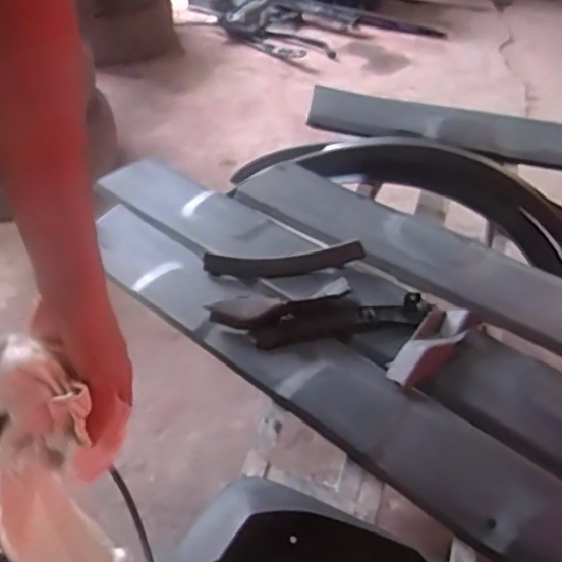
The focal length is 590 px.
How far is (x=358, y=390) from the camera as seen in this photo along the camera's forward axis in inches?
29.98

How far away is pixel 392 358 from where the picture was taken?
801 mm

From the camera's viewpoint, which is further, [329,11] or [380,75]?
[329,11]

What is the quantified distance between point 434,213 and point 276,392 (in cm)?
46.0

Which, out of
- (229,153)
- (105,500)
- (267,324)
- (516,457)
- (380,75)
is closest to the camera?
(516,457)

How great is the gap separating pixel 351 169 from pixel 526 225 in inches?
12.13

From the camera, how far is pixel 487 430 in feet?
2.498

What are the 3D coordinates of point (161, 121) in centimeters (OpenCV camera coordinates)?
(-42.8, -56.3, 208.2)

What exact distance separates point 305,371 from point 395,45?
2020mm

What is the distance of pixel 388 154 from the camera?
112.0 cm

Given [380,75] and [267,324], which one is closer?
[267,324]

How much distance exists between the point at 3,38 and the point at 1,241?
4.029 feet

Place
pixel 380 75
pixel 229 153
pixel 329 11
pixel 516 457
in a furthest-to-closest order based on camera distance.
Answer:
pixel 329 11 → pixel 380 75 → pixel 229 153 → pixel 516 457

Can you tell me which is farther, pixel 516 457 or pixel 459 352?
pixel 459 352

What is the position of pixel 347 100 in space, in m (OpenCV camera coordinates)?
(0.126, -0.356, 1.208)

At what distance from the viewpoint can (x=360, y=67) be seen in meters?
2.316

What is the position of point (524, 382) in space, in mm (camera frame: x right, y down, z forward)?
(307, 130, 795)

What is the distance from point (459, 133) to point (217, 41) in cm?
147.2

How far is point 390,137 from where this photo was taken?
3.752ft

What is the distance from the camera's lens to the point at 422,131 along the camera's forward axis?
3.763ft

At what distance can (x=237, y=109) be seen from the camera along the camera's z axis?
214.5 centimetres

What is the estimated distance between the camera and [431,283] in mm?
924

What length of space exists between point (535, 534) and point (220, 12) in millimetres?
2377
